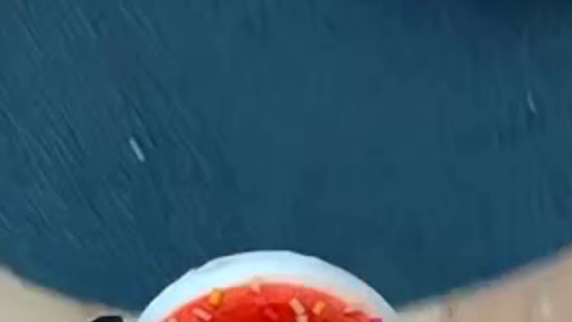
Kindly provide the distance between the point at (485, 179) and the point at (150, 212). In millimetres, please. 89mm
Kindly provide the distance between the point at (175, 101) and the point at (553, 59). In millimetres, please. 98mm
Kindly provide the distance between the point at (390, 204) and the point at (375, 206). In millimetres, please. 4mm
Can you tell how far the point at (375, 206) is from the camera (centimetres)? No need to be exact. 17cm
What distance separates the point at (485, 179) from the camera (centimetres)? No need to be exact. 17cm
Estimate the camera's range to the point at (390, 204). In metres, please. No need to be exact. 0.17m
